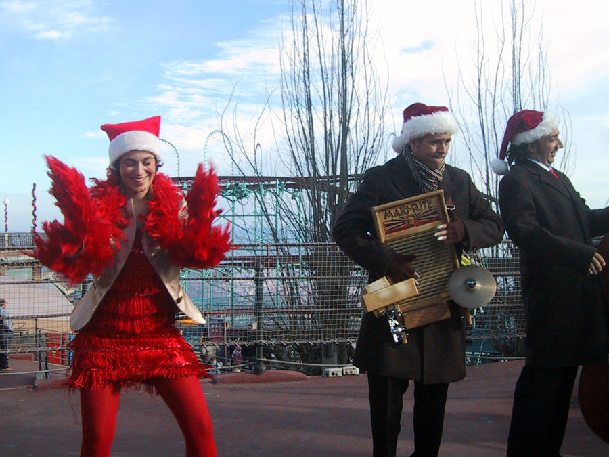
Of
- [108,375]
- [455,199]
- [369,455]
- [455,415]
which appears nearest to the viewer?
[108,375]

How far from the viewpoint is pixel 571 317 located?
3338mm

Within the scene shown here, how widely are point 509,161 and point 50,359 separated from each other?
21.4 ft

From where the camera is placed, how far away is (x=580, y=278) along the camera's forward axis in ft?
11.1

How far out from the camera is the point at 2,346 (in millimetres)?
6988

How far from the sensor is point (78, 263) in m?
2.82

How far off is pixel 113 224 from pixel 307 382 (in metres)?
4.40

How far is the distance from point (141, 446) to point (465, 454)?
2.14 m

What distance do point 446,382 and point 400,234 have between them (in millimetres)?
745

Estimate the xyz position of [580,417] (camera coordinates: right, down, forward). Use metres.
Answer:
(2.07, 1.41, 5.00)

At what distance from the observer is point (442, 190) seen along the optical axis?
318 centimetres

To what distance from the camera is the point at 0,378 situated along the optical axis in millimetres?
7219

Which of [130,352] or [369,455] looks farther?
[369,455]

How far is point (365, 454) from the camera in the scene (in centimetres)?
423

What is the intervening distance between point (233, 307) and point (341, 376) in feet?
4.58

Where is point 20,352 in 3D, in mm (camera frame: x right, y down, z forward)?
(-2768, 1208, 6516)

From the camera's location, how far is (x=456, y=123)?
11.2 feet

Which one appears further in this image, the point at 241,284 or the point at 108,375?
the point at 241,284

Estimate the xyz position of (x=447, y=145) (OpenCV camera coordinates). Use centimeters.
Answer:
(72, -42, 337)

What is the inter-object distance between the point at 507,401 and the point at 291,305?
108 inches

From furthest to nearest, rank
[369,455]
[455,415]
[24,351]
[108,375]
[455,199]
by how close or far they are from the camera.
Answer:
[24,351], [455,415], [369,455], [455,199], [108,375]

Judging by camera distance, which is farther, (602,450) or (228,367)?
(228,367)

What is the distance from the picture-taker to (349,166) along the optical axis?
9406mm
